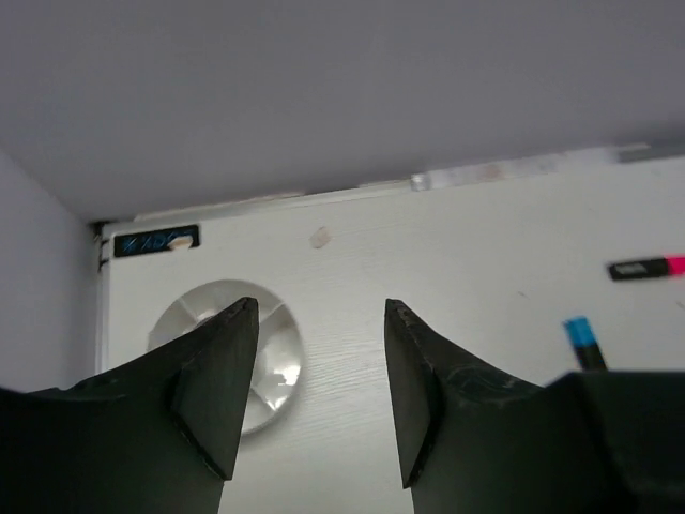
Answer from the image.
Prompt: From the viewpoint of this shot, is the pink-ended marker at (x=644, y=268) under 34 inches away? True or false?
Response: True

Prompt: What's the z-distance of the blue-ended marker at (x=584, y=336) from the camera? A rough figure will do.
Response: I'd estimate 19 inches.

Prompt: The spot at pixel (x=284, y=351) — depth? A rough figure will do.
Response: Close to 18 inches.

